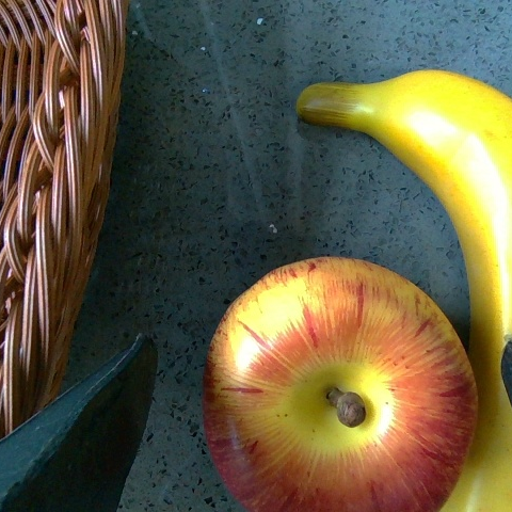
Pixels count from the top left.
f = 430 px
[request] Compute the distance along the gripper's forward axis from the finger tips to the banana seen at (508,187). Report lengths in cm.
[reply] approx. 4.4 cm
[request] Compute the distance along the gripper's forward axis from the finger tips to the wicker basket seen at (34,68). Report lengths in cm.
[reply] approx. 10.1 cm
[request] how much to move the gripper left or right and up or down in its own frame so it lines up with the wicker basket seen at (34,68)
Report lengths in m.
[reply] 0.106 m left and 0.053 m up
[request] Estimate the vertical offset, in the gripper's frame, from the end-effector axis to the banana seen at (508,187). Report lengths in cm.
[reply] 2.5 cm up
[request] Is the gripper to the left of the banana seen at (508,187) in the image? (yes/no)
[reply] yes
